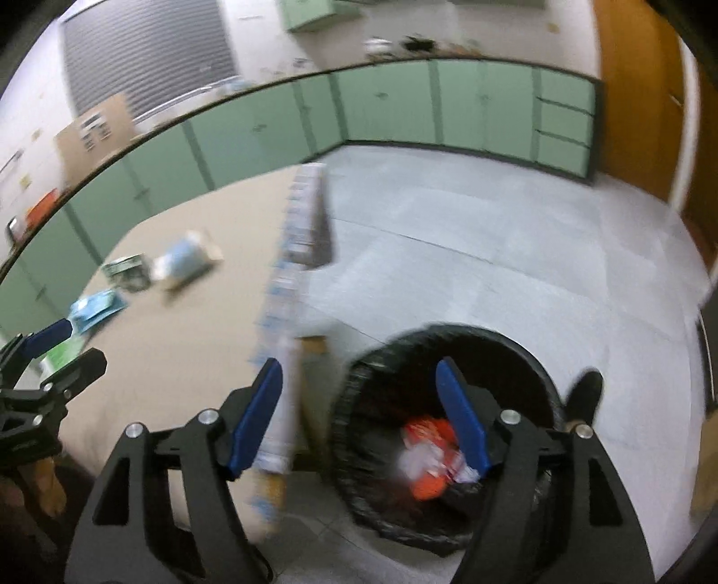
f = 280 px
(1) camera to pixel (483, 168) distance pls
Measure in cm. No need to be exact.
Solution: 152 cm or so.
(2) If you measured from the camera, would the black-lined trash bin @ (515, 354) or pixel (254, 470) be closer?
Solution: Pixel (254, 470) is nearer the lens.
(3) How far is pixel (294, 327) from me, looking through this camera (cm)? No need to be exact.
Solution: Around 21 cm.
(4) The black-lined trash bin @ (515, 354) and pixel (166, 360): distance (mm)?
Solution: It comes to 450 mm.
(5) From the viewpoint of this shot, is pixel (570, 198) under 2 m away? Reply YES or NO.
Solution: YES
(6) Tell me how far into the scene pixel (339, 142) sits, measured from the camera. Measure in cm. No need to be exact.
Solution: It's roughly 221 cm from the lens.
